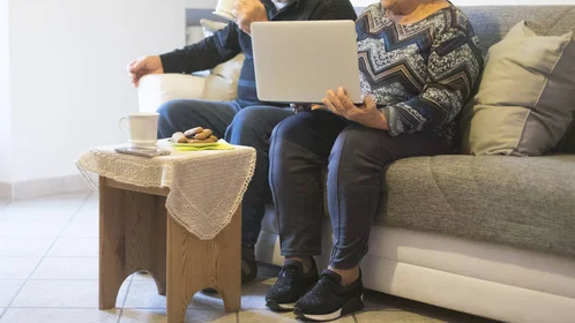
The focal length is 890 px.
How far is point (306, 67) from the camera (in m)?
2.36
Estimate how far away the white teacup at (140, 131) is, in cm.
232.0
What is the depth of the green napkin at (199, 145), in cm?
238.5
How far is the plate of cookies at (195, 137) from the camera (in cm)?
241.8
